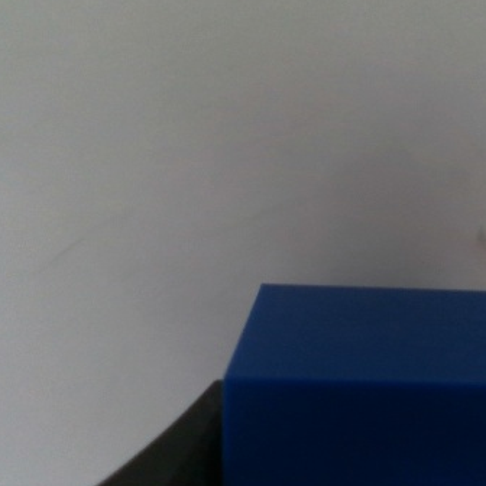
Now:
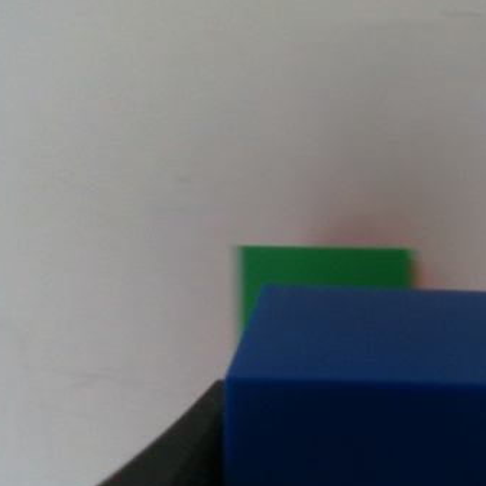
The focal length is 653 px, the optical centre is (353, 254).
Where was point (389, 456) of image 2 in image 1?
moved
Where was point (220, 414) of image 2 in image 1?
on the gripper
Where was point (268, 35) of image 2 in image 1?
out of view
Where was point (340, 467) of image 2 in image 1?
moved
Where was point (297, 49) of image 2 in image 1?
out of view
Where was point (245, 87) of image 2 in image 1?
out of view
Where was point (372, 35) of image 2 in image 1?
out of view
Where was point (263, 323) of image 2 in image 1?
on the gripper
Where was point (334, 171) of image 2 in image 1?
out of view
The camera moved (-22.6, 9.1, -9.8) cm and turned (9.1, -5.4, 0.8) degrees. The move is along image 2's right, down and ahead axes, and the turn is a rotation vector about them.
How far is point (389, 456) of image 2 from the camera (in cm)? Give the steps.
In image 1: it moved, so can't triangulate
Estimated depth ≈ 10.1 cm
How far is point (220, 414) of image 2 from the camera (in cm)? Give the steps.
In image 1: it moves with the camera, so can't triangulate
Estimated depth ≈ 10.2 cm
